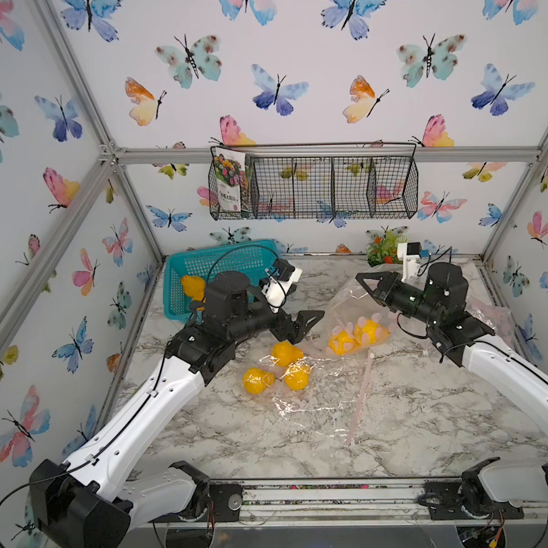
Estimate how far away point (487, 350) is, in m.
0.543
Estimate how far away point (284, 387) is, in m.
0.920
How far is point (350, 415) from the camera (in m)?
0.879
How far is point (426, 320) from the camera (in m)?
0.658
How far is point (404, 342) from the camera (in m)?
1.013
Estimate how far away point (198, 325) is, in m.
0.565
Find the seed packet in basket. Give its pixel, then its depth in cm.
(229, 173), 90.8 cm
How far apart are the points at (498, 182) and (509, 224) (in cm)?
16.5
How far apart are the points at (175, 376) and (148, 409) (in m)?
0.053
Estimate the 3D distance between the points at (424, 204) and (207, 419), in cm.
91.3
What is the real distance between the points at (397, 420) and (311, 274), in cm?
54.0
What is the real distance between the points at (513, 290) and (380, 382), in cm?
56.9
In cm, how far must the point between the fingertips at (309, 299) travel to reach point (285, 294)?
5.3
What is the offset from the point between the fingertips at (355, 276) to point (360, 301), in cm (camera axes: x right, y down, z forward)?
1.2, 5.6, 1.9
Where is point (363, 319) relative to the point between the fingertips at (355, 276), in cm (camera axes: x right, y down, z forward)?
2.7, 10.0, 5.8
